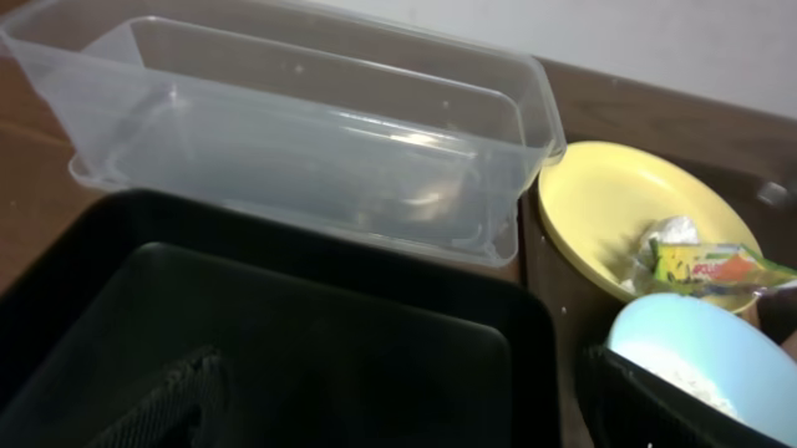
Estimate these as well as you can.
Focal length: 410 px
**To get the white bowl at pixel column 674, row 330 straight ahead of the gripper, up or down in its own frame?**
down

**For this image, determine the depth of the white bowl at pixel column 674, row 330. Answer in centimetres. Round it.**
25

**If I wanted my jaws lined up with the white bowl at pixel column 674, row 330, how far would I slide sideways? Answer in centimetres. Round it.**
right 17

